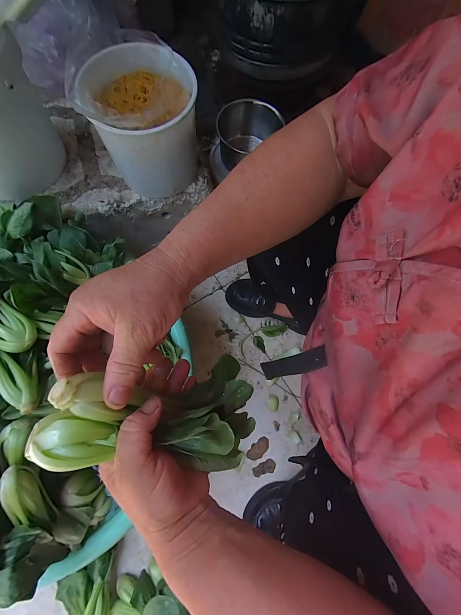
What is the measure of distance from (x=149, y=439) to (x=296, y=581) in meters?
0.139

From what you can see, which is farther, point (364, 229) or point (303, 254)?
point (303, 254)

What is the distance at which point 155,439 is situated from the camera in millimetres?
208

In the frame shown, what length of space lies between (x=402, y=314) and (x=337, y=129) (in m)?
0.166

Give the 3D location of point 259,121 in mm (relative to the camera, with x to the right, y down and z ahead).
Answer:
(71, -460, 653)

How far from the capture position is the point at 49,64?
1.909 ft

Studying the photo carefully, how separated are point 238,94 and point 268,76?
0.370 metres

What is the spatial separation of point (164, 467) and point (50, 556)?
0.371m

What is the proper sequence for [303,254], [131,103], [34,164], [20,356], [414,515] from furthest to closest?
[34,164] → [131,103] → [20,356] → [303,254] → [414,515]

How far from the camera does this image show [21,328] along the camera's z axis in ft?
1.274

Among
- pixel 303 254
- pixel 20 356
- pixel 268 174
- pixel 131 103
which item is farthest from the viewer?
pixel 131 103

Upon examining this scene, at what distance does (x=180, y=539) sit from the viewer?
189mm

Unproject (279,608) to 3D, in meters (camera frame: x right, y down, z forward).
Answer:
(0.031, 0.191, 0.168)

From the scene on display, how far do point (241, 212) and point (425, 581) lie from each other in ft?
0.919

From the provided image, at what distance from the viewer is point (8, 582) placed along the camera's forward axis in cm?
31.3

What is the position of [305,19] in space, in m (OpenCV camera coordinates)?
(0.166, -0.638, 0.586)

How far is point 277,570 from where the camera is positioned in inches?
7.26

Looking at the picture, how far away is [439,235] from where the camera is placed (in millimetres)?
154

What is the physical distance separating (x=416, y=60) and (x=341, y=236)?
4.64 inches

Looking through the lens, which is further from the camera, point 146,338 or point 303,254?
point 303,254

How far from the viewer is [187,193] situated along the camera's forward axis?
572 mm

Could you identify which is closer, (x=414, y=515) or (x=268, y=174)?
(x=414, y=515)

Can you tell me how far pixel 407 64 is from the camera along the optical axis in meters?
0.181
